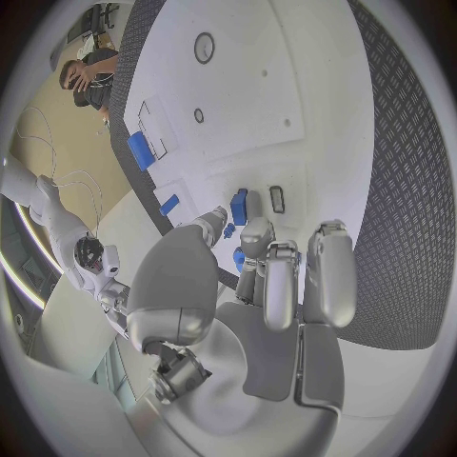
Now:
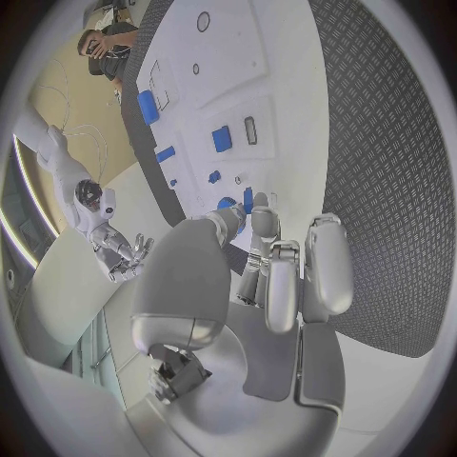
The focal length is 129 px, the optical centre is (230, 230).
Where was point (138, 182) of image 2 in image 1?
[137, 209]
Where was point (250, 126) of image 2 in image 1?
[277, 195]
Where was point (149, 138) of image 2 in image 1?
[147, 181]
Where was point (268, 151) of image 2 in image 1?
[297, 222]
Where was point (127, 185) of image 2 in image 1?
[126, 214]
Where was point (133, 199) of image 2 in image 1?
[134, 227]
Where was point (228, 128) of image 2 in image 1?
[246, 191]
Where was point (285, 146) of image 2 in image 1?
[315, 216]
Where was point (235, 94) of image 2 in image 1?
[257, 154]
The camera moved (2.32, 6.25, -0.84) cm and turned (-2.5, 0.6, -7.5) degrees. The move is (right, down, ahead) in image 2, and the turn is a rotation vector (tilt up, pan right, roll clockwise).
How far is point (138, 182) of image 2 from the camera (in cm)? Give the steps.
Same point in image 1: (137, 209)
Lens distortion: too large to triangulate
Depth by eye: about 122.3 cm
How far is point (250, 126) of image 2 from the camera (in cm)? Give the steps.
Same point in image 1: (277, 195)
Lens distortion: too large to triangulate
Depth by eye: about 11.6 cm
